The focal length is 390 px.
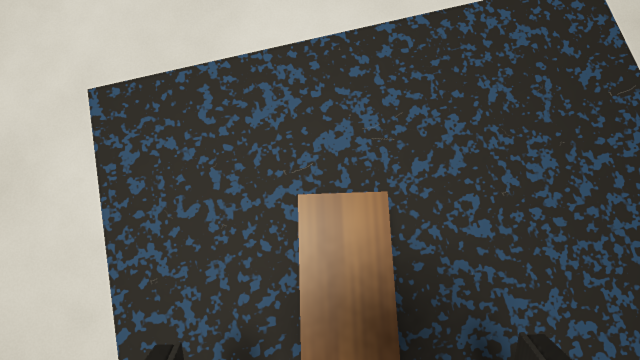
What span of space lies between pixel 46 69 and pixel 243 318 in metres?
0.159

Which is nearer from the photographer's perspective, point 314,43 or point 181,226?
point 181,226

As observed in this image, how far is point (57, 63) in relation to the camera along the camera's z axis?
0.654ft

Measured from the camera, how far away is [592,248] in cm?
17.4

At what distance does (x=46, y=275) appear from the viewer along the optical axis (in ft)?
0.572

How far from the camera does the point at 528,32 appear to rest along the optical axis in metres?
0.200

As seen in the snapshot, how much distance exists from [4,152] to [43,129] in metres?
0.020

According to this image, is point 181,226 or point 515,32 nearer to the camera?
point 181,226

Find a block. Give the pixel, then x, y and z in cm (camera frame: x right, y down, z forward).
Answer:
(346, 277), at (1.0, 3.8, 15.2)

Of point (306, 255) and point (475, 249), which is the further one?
point (475, 249)

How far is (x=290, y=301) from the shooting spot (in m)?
0.170

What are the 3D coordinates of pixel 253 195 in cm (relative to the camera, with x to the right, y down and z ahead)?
(-3.1, 0.7, 18.1)

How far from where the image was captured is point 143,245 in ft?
0.579

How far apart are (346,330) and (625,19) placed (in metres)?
0.209

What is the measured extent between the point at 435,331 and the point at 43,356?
166 mm

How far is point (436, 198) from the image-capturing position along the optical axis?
18.0 cm

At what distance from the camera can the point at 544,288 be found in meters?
0.170

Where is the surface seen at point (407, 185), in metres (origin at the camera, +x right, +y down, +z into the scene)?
(0.040, 0.003, 0.182)
